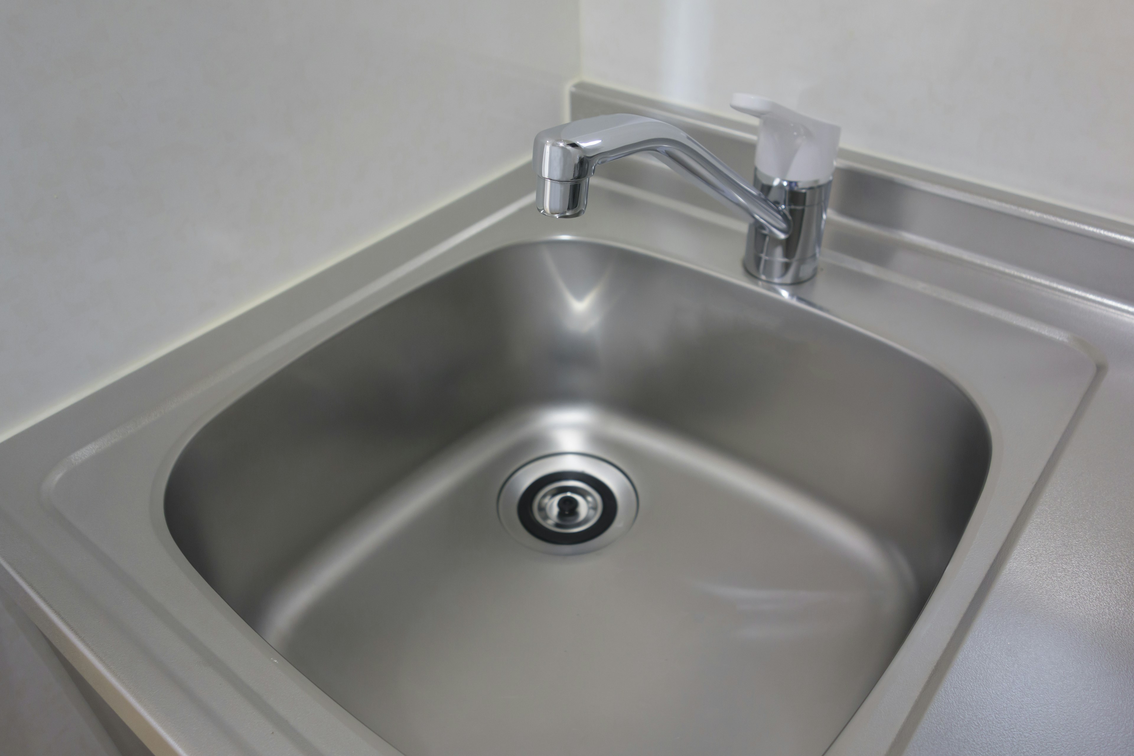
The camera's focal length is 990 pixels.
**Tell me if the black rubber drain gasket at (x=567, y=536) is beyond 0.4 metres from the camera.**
yes

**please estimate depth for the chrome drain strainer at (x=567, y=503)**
about 78.6 centimetres

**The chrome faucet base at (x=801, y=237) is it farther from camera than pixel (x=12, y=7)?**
yes

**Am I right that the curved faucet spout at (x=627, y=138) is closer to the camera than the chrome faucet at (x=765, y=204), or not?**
yes

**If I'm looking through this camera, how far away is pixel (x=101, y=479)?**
about 60.5 centimetres

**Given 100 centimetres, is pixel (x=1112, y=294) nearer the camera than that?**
yes

